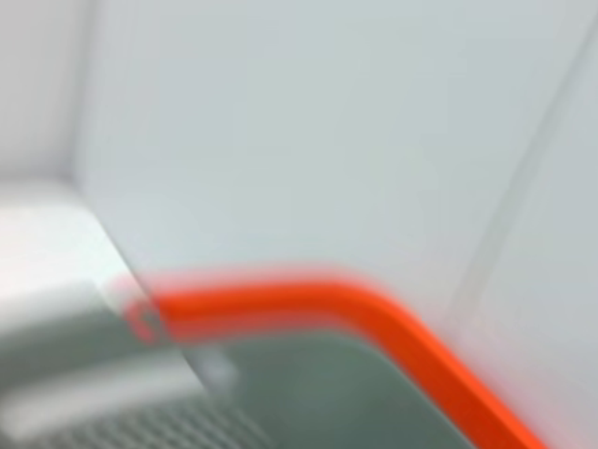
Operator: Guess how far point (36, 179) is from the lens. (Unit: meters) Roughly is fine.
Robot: 0.72 meters.
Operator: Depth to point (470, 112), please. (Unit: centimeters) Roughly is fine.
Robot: 40 centimeters.
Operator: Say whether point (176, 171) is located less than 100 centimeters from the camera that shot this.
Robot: Yes.
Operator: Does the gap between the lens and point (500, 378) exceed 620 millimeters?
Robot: No.
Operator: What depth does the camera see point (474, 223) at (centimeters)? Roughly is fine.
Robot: 41 centimeters.
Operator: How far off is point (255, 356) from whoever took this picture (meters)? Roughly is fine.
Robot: 0.40 meters.
